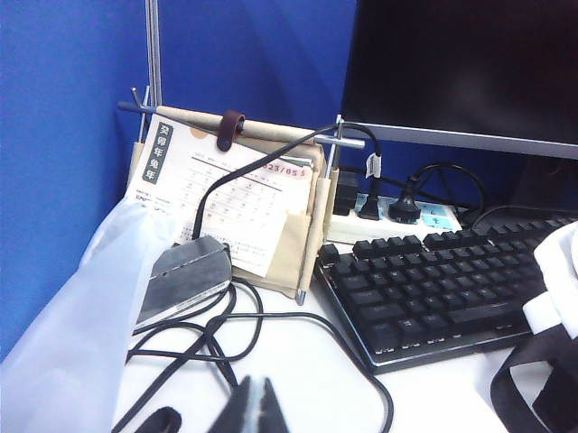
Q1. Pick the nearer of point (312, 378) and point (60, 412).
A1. Point (60, 412) is the nearer one.

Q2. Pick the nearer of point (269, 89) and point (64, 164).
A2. Point (64, 164) is the nearer one.

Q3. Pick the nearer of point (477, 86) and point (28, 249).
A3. Point (28, 249) is the nearer one.

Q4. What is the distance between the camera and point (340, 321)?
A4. Point (340, 321) sits about 37.7 cm away.

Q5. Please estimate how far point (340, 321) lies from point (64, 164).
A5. The distance is about 26.9 cm.

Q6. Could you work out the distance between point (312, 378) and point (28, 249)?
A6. That's roughly 22.6 cm.

